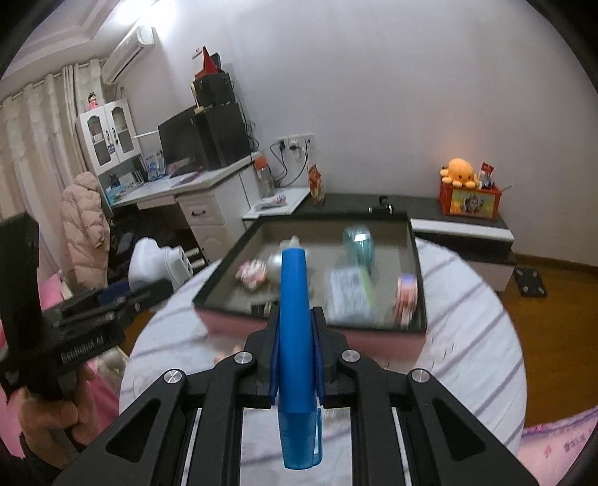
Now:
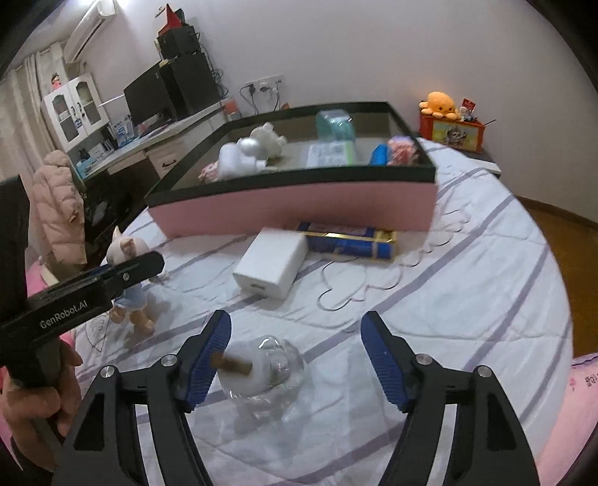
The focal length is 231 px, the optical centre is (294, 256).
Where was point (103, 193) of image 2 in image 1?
[130, 223]
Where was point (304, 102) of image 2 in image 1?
[331, 164]
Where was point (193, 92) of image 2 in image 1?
[225, 145]
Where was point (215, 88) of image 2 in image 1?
[247, 141]
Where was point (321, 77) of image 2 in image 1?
[349, 140]
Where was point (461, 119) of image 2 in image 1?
[479, 186]
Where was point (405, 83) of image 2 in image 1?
[428, 149]
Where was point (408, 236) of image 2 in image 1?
[399, 365]
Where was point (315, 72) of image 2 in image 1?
[343, 135]
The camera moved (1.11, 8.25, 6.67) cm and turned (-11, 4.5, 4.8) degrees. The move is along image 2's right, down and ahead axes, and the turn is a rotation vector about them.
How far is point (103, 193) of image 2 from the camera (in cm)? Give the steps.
Same point in image 1: (130, 223)
Lens distortion: too large to triangulate
Depth by eye ≈ 136.0 cm
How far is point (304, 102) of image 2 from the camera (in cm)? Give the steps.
Same point in image 1: (331, 164)
Lens distortion: too large to triangulate
Depth by eye ≈ 112.0 cm
